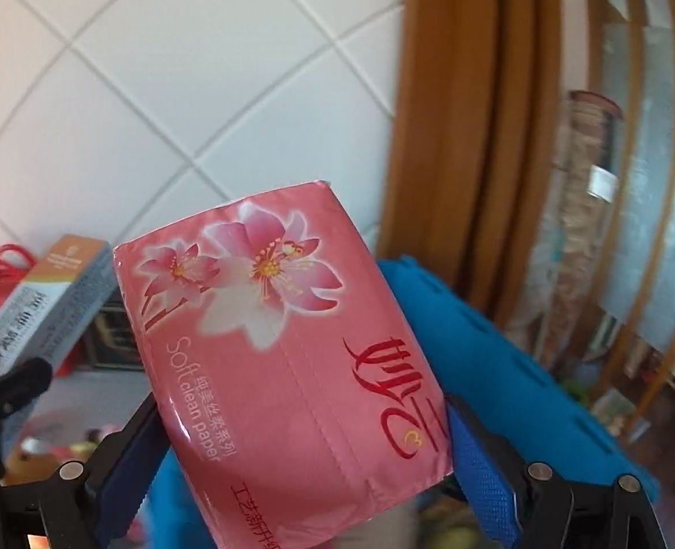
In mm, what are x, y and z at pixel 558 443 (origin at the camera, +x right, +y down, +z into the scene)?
(249, 179, 302)

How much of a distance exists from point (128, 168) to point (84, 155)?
0.11 meters

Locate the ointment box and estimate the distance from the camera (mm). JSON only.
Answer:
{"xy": [43, 307], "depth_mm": 129}

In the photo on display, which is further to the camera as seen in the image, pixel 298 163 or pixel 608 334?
pixel 608 334

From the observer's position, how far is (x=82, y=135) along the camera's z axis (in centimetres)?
56.2

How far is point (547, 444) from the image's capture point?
12.41 inches

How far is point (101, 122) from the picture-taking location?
57.1 cm

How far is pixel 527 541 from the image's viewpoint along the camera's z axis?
4.8 cm

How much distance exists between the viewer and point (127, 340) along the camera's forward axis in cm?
62.3

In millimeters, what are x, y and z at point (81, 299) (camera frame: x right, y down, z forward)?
(-132, 11, 148)

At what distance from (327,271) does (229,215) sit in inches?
1.51

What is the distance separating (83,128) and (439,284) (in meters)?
0.76

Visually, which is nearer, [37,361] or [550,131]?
[37,361]

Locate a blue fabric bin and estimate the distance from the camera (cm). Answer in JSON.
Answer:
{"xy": [485, 364], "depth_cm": 43.0}

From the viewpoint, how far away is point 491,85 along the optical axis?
27.01 inches

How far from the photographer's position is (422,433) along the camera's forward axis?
0.10 m

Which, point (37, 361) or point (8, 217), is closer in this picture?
point (37, 361)

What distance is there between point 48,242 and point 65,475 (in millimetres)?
822

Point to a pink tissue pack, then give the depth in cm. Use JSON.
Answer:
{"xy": [280, 370], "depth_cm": 9.6}

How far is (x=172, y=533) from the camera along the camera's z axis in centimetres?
14.8
